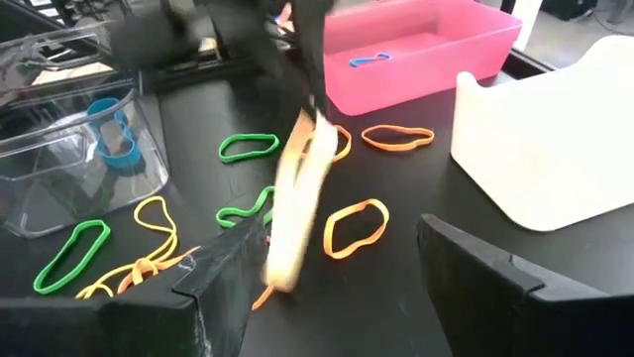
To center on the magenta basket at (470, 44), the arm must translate right.
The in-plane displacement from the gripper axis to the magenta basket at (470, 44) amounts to 0.173 meters to the right and 0.069 meters up.
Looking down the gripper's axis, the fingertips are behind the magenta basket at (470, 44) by 0.316 meters.
